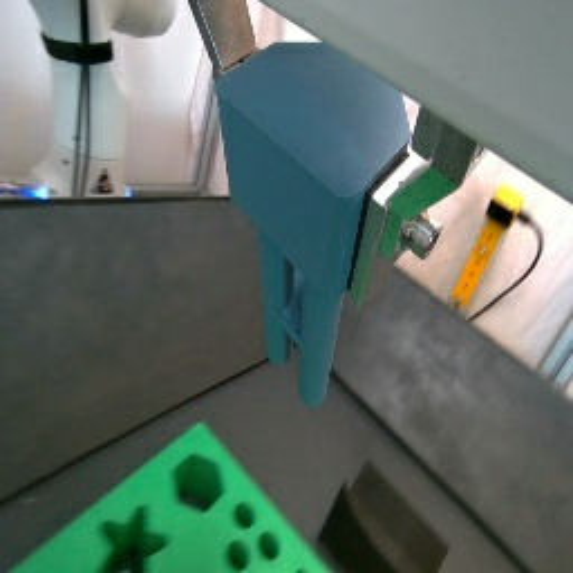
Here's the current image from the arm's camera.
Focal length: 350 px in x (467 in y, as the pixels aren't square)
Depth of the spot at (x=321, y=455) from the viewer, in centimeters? 50.0
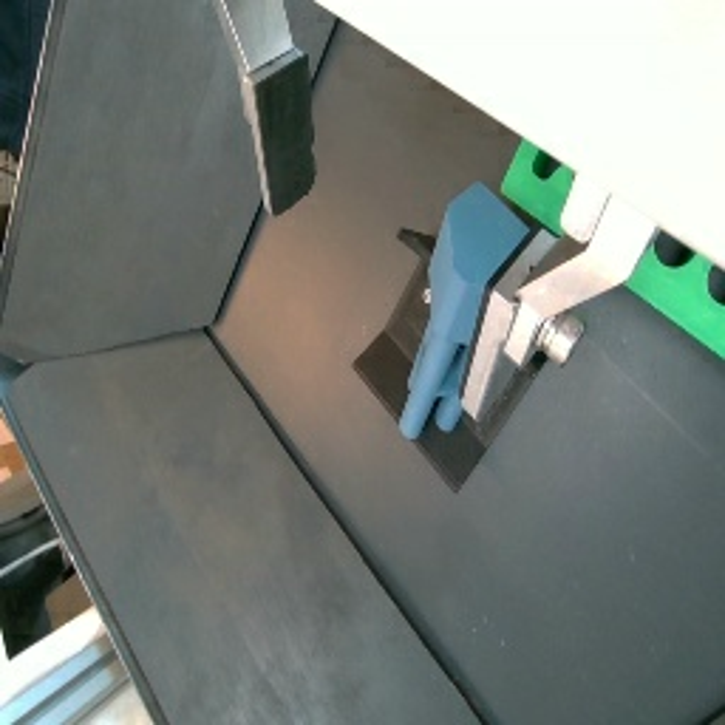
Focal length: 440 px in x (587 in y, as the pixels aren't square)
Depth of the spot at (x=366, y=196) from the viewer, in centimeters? 40.8
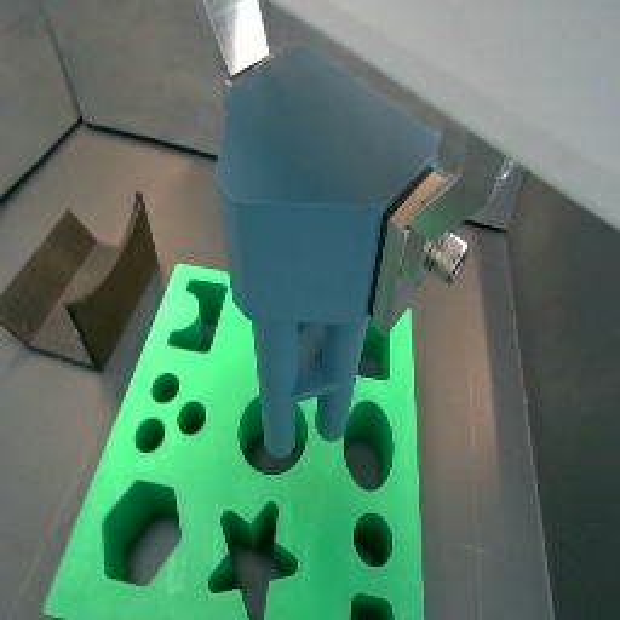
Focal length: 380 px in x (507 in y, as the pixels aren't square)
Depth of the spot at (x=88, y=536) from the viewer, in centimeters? 24.5
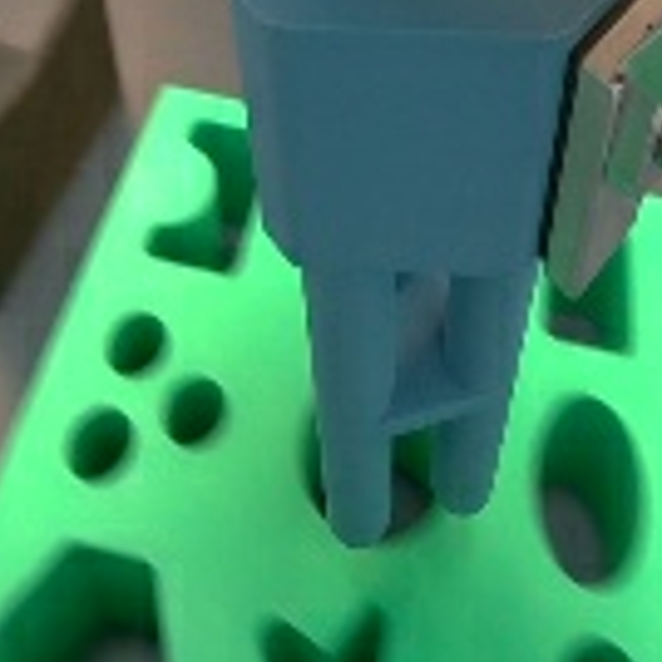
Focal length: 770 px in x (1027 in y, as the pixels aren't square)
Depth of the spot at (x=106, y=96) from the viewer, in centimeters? 40.5
